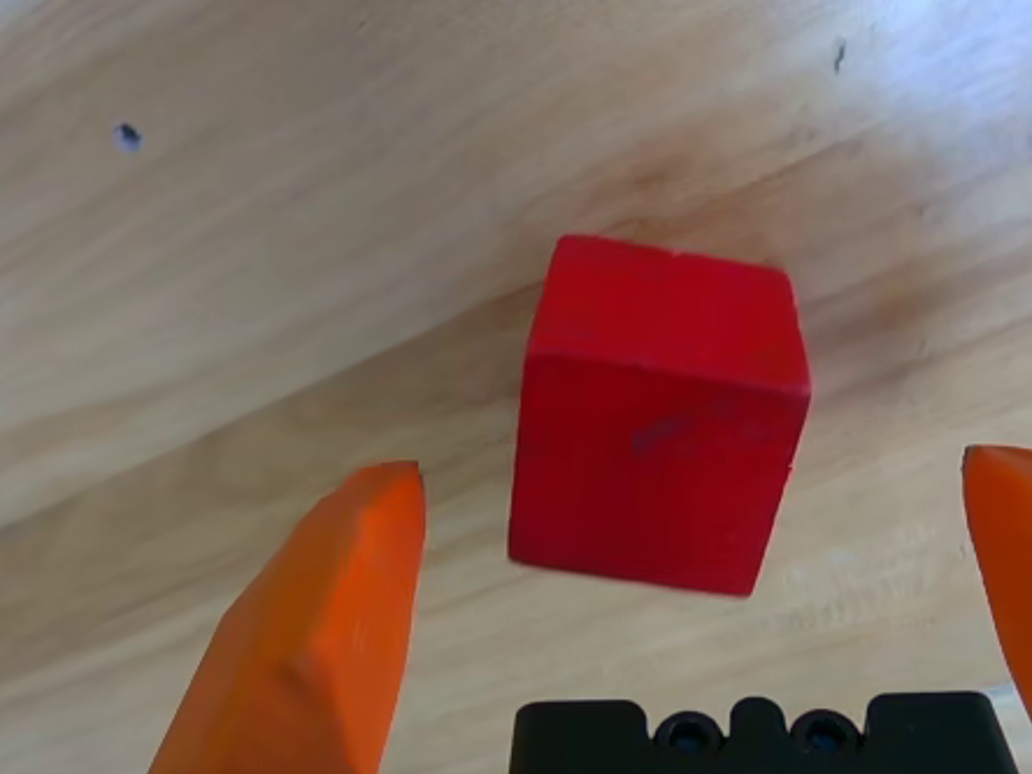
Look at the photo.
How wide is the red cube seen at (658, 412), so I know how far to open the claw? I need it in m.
Roughly 0.039 meters.
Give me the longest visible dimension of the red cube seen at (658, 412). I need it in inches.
I make the red cube seen at (658, 412) about 2.1 inches.
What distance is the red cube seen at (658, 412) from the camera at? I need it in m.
Estimated at 0.127 meters.
